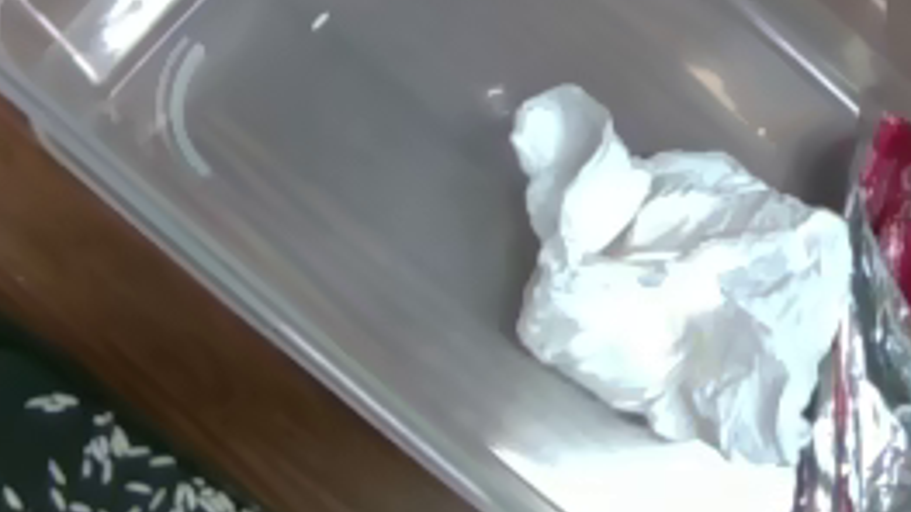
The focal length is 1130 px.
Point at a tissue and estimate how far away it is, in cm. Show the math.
Location: (663, 281)
Endpoints: (530, 223), (825, 354)
Size in pixels = √((825 − 530)² + (354 − 223)²) = 323 px
True size ≈ 9.1 cm
Depth = focal length × true size ÷ size in pixels = 1130 × 9.1 ÷ 323 = 31.8 cm
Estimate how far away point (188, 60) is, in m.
0.325
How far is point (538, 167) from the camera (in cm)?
30.6
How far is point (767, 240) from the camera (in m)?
0.321
